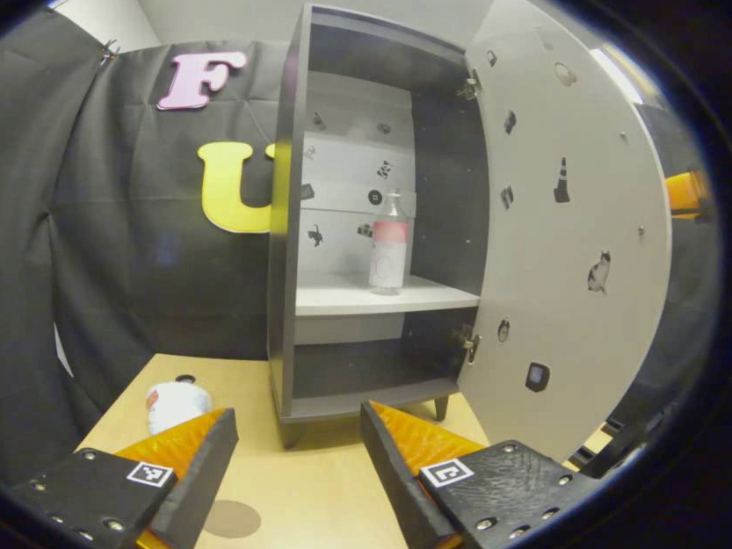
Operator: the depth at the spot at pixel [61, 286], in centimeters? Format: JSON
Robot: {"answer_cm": 46.8}
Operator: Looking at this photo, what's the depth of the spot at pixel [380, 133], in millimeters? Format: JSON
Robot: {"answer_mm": 663}
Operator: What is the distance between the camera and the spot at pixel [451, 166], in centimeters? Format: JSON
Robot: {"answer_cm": 58.5}
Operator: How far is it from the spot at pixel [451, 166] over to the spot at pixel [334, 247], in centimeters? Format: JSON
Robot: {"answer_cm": 35.9}
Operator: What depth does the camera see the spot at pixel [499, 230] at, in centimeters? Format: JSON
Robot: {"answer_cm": 45.9}
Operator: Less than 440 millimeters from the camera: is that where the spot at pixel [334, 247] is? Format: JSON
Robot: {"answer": false}
